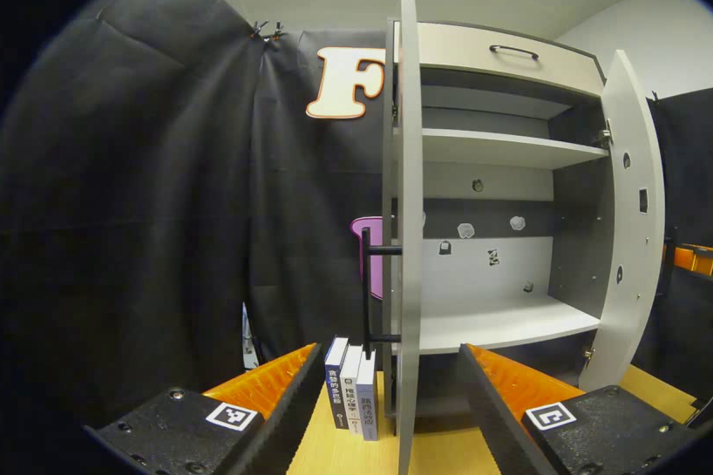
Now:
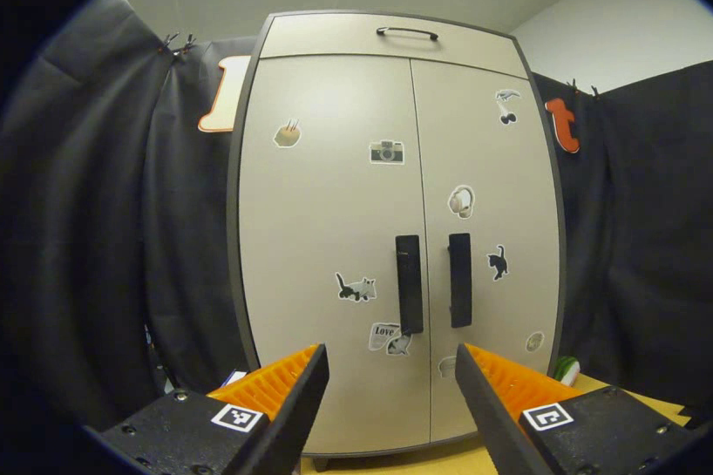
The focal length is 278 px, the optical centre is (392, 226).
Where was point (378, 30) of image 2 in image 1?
[491, 47]
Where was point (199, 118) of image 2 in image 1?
[305, 104]
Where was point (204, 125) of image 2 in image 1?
[312, 110]
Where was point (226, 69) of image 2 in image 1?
[326, 59]
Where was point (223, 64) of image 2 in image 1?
[322, 53]
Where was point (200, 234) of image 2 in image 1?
[307, 210]
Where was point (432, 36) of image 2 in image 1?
[533, 55]
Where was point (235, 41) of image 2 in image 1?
[328, 32]
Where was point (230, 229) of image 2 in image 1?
[384, 211]
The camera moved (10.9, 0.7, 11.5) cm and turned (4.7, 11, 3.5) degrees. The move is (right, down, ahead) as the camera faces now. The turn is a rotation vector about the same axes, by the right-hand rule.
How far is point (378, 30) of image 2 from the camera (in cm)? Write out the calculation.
In image 1: (491, 47)
Lens distortion: too large to triangulate
Estimated depth ≈ 37.4 cm
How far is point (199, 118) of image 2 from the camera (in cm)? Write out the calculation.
In image 1: (305, 104)
Lens distortion: too large to triangulate
Estimated depth ≈ 58.6 cm
